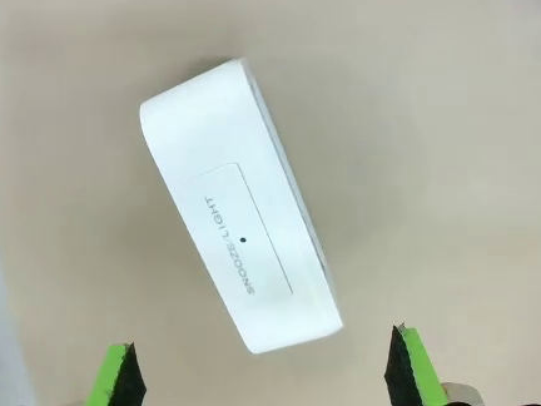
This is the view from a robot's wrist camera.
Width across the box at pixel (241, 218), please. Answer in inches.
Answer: 1.9 in
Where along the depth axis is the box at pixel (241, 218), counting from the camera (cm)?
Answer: 18.6 cm
